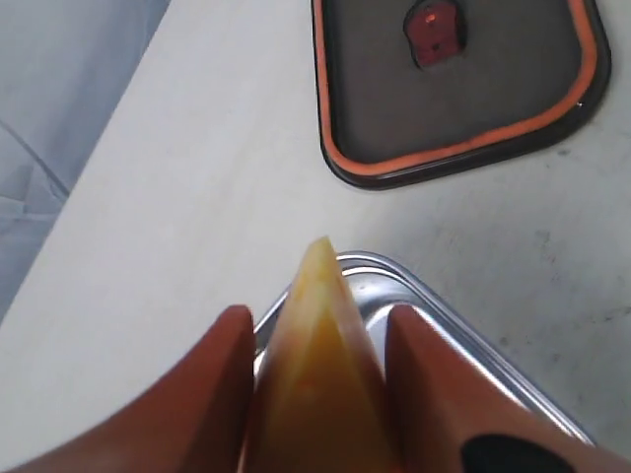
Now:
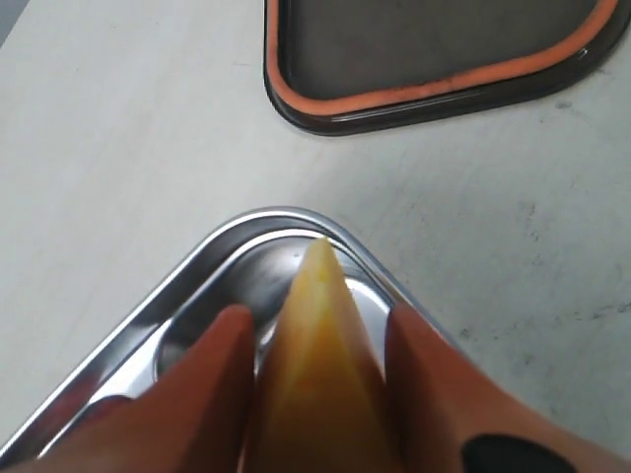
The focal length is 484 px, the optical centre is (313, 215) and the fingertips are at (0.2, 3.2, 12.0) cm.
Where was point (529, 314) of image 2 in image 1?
[554, 321]
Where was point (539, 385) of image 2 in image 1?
[566, 378]
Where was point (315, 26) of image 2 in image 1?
[358, 104]
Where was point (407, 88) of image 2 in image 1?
[434, 150]
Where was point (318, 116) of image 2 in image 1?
[367, 176]
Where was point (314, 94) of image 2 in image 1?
[362, 159]
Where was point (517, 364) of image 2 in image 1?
[547, 362]
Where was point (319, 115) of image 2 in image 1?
[367, 175]
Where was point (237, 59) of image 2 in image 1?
[298, 134]
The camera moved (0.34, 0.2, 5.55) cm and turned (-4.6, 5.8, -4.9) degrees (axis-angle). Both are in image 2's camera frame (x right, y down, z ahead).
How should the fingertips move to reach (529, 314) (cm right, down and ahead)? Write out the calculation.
Match in image 1: (554, 321)
Lens distortion: small
Without the rotation = (554, 321) rotated by (4.6, -5.8, 4.9) degrees = (485, 294)
Parallax in x = 485 - 529 = -44 px
Pixels from centre = 485 - 313 = 172 px
Depth = (focal length · move right - pixels from centre · move ahead) / parallax = (484 · 0.34 - 172 · 5.55) / (-44) = (164.56 - 954.6) / (-44) = -790.04 / (-44) = 18.0 cm
Right of the camera = (x - centre x) · depth / focal length = (529 - 313) · 18.0 / 484 = 8.0 cm
Down from the camera = (y - centre y) · depth / focal length = (314 - 215) · 18.0 / 484 = 3.7 cm
From the fingertips = (right, down, depth) - fingertips = (8.0, 3.7, 18.0) - (0.2, 3.2, 12.0) = (7.8, 0.5, 6.0) cm
Between the fingers? no
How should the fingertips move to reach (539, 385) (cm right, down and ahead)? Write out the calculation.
Match in image 1: (566, 378)
Lens distortion: small
Without the rotation = (566, 378) rotated by (4.6, -5.8, 4.9) degrees = (489, 347)
Parallax in x = 489 - 539 = -50 px
Pixels from centre = 489 - 313 = 176 px
Depth = (focal length · move right - pixels from centre · move ahead) / parallax = (484 · 0.34 - 176 · 5.55) / (-50) = (164.56 - 976.8) / (-50) = -812.24 / (-50) = 16.2 cm
Right of the camera = (x - centre x) · depth / focal length = (539 - 313) · 16.2 / 484 = 7.6 cm
Down from the camera = (y - centre y) · depth / focal length = (385 - 215) · 16.2 / 484 = 5.7 cm
From the fingertips = (right, down, depth) - fingertips = (7.6, 5.7, 16.2) - (0.2, 3.2, 12.0) = (7.4, 2.5, 4.2) cm
Between the fingers? no
